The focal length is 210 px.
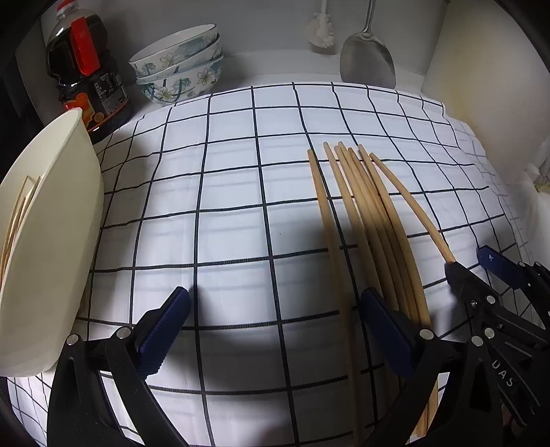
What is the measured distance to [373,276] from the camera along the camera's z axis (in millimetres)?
117

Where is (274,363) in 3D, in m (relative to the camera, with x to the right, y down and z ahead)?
(0.000, 0.071, 0.096)

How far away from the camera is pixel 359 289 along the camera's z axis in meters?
0.115

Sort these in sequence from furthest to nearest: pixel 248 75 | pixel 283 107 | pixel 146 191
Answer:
pixel 248 75, pixel 283 107, pixel 146 191

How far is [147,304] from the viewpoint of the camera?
0.109 m

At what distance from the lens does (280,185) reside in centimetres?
15.3

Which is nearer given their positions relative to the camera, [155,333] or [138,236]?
[155,333]

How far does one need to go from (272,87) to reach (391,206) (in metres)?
0.177

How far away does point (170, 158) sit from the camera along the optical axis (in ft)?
0.557

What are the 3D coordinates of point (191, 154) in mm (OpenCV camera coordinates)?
(-75, -67, 171)

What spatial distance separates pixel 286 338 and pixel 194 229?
0.296ft

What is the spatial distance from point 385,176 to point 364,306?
115mm

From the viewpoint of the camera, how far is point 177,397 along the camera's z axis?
0.268 feet

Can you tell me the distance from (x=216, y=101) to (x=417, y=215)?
22.3 centimetres

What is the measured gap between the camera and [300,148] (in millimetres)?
173

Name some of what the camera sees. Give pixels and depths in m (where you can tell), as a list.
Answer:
- checked cloth [223, 206]: 0.144 m
- cream holder [52, 224]

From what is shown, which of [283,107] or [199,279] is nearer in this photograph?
[199,279]

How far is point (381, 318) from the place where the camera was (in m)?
0.082
